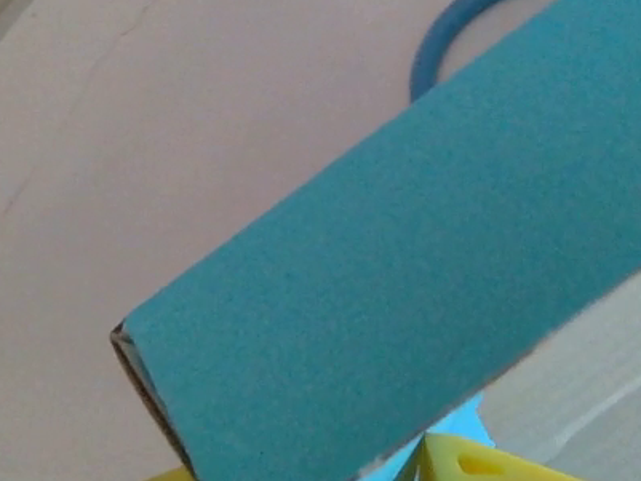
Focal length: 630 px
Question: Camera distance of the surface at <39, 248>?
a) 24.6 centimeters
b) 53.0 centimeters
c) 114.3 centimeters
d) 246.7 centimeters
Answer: a) 24.6 centimeters

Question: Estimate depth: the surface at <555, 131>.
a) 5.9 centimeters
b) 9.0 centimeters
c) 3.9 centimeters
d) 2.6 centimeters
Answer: a) 5.9 centimeters

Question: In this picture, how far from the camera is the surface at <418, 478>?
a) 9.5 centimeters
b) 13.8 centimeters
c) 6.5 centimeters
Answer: a) 9.5 centimeters

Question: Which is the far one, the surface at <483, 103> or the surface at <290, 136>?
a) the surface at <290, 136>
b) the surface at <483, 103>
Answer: a) the surface at <290, 136>

